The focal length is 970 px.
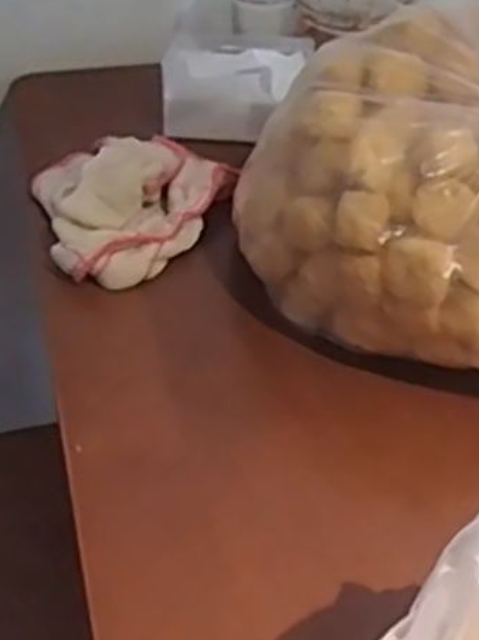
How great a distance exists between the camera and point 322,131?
549 mm

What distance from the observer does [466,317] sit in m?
0.55

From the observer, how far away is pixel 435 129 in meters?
0.54

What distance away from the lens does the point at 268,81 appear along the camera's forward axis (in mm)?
759

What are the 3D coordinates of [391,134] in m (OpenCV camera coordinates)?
(0.086, -0.105, 0.542)

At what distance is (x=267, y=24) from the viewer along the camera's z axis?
81.7 centimetres

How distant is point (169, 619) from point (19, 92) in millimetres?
555

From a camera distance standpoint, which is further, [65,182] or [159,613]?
[65,182]

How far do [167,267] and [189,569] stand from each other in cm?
23.3

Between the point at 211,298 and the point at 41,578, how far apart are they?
1.050ft

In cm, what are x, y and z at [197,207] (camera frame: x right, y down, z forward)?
(-3.1, -8.3, 70.9)

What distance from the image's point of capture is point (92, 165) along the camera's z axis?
2.213 ft

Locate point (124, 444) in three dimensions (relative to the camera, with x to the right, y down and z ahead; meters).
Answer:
(-0.066, 0.071, 0.554)

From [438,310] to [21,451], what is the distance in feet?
1.72

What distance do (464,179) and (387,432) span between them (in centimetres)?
15.7

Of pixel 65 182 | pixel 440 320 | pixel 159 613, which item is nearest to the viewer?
pixel 159 613

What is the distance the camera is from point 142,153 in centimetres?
68.0

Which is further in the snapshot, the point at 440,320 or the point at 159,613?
the point at 440,320

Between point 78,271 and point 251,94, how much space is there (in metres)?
0.22

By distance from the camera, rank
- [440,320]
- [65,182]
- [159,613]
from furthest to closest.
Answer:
[65,182] → [440,320] → [159,613]

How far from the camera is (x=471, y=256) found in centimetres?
52.9

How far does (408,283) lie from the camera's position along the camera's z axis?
21.12 inches
